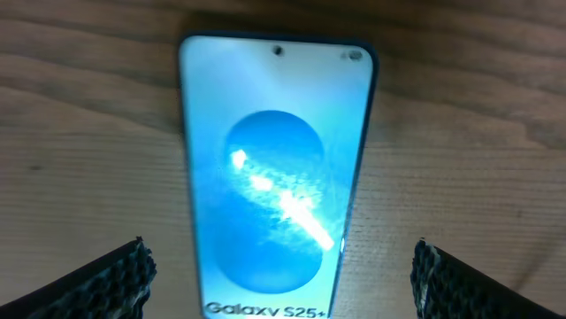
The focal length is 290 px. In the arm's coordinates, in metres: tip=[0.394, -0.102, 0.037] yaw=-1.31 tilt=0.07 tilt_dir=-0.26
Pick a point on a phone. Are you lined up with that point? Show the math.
Phone: pixel (278, 89)
Where the gripper would land: (281, 205)
Error right in the image ≈ -0.001 m
Error up in the image ≈ 0.050 m
Image right, in the arm's axes = (cos(yaw), sin(yaw)) = (cos(-1.31), sin(-1.31)) = (0.258, -0.966)
Image up, in the arm's axes = (-sin(yaw), cos(yaw)) = (0.966, 0.258)
Move = error right * image right + error up * image up = -0.001 * (0.258, -0.966) + 0.050 * (0.966, 0.258) = (0.048, 0.014) m
Target = tip + move = (0.394, -0.102) + (0.048, 0.014) = (0.442, -0.088) m
Length of the move = sqrt(0.048^2 + 0.014^2) = 0.050 m
Lined up (within 0.02 m)? 0.050 >= 0.02, so no
